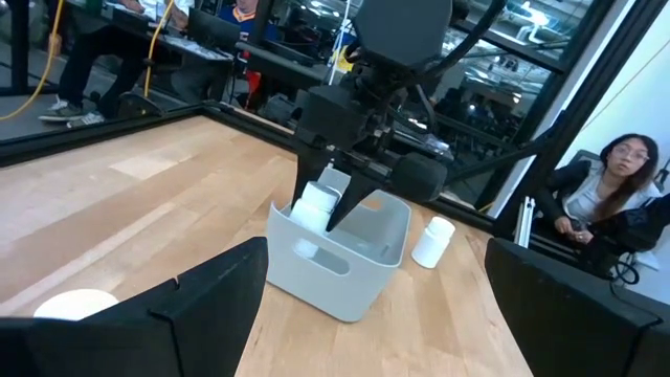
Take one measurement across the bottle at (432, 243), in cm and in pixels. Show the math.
Physical size ≈ 8.0 cm
Edges: (420, 264), (447, 220)
Apparent size = √((447 - 420)² + (264 - 220)²) = 52 px
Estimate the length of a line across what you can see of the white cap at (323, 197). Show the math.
Physical size ≈ 3.5 cm
Edges: (304, 188), (335, 203)
Apparent size = √((335 - 304)² + (203 - 188)²) = 34 px
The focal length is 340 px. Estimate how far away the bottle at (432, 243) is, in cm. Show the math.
Distance from the camera = focal length × physical size / apparent size = 340 × 8.0 / 52 = 52.3 cm
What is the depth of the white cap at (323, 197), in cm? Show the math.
Distance from the camera = focal length × physical size / apparent size = 340 × 3.5 / 34 = 35.0 cm
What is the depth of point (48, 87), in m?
2.496
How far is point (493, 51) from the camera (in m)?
3.300
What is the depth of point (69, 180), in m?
0.375
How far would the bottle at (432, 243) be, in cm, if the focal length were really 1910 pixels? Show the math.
Distance from the camera = focal length × physical size / apparent size = 1910 × 8.0 / 52 = 293.8 cm
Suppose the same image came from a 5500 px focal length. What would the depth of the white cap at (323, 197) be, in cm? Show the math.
Distance from the camera = focal length × physical size / apparent size = 5500 × 3.5 / 34 = 566.2 cm
